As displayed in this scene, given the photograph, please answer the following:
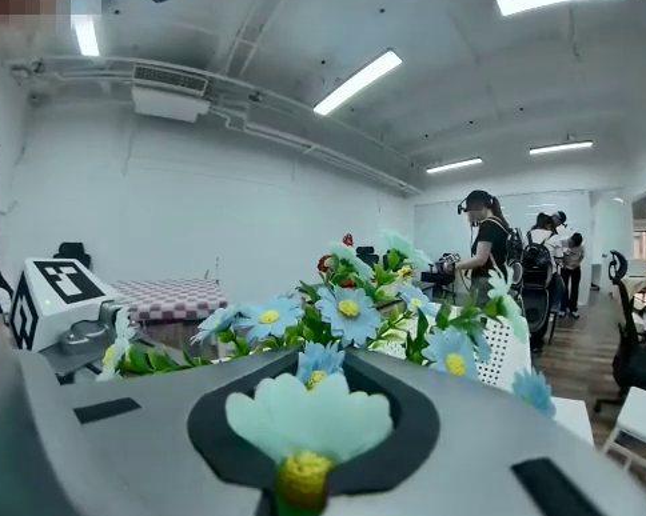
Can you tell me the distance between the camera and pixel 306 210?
3557mm

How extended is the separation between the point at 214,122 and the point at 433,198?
5484mm

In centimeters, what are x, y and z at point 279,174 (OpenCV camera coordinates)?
(-74.0, -142.2, 318.9)

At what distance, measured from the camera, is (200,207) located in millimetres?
2528

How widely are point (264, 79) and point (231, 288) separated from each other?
3.247 metres

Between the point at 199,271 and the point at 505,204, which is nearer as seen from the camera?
the point at 199,271

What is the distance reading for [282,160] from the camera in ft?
10.450

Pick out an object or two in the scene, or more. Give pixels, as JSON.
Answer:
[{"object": "flowers", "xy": [310, 415]}]

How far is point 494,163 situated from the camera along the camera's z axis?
365.8 cm

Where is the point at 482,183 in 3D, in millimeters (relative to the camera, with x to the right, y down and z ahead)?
(3965, -1784, 4004)

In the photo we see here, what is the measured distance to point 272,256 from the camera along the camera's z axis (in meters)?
3.256

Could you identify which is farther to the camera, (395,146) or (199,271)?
(395,146)

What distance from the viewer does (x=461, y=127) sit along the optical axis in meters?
3.305

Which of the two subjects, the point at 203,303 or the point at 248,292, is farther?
the point at 248,292

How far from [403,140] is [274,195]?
3467mm

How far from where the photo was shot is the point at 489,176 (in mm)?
3842

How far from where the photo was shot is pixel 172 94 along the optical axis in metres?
1.561

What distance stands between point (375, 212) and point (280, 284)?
284.3cm
